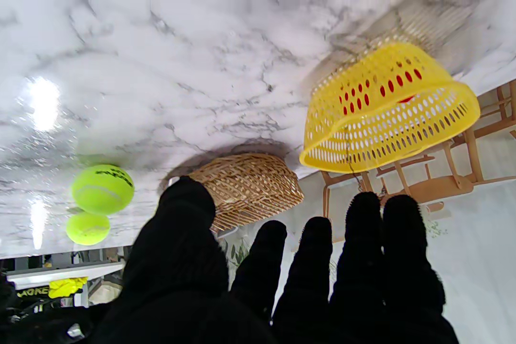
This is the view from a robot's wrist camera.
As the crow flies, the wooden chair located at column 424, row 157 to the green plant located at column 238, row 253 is 77.4 cm.
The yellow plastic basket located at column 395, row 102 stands 7.0 cm high.
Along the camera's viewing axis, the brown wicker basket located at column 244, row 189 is 36.1 cm out.
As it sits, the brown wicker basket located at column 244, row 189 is 7.2 cm tall.
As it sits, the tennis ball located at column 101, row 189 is 5.8 cm tall.
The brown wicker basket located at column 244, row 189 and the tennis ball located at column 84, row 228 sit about 32.5 cm from each other.
